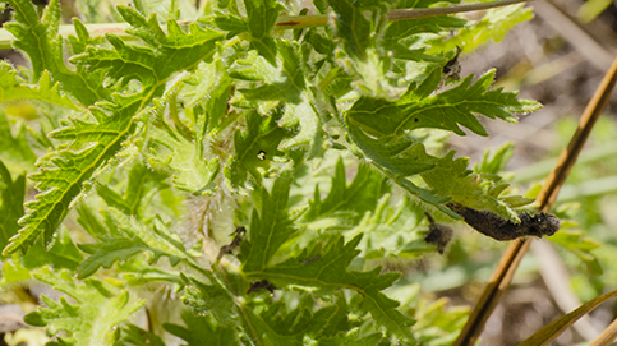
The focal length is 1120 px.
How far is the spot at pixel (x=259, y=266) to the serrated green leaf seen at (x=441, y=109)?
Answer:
Going straight from the spot at pixel (x=259, y=266) to the serrated green leaf seen at (x=441, y=109) covers 4.5 cm.
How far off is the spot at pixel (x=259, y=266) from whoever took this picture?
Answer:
From the viewpoint of this photo, the spot at pixel (x=259, y=266) is 21.0 cm away.
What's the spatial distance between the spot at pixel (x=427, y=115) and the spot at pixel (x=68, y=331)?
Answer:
From the spot at pixel (x=427, y=115) to the spot at pixel (x=68, y=331) it is 7.6 cm.
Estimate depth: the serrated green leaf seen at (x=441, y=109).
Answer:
The serrated green leaf seen at (x=441, y=109) is at a depth of 19.6 cm.
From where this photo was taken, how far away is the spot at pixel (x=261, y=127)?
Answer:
The range from the camera to the spot at pixel (x=261, y=127) is 19.2 cm.
